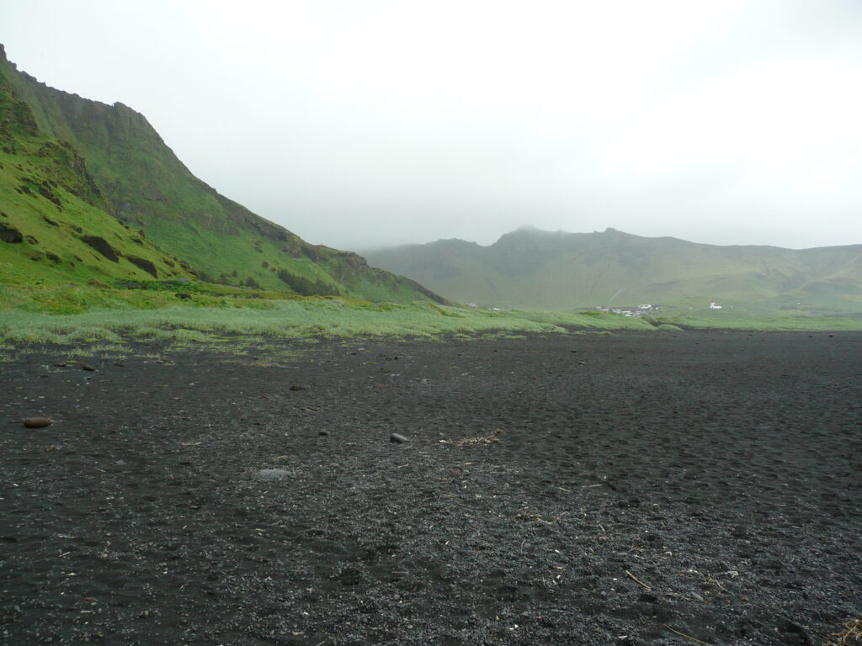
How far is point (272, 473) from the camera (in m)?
5.076
